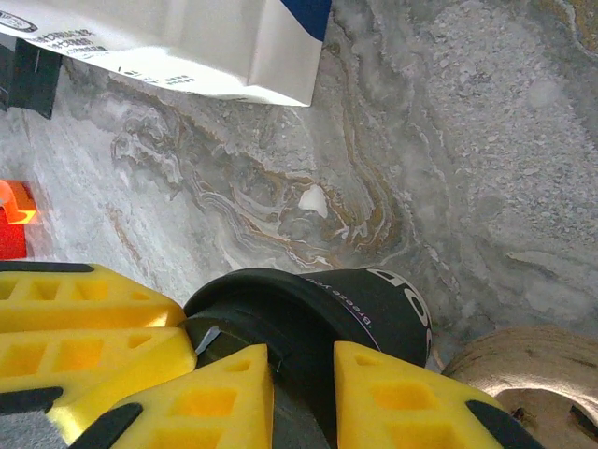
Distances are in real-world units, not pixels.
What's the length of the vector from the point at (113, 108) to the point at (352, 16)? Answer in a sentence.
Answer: The point at (352, 16) lies at a distance from the point at (113, 108) of about 241 mm.
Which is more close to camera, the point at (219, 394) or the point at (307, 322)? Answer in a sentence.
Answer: Of the two, the point at (219, 394) and the point at (307, 322), the one nearest the camera is the point at (219, 394).
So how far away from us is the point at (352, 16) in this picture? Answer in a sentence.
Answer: The estimated depth of the point at (352, 16) from the camera is 209 mm.
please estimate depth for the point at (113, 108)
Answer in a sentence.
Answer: The range from the camera to the point at (113, 108) is 337 mm.
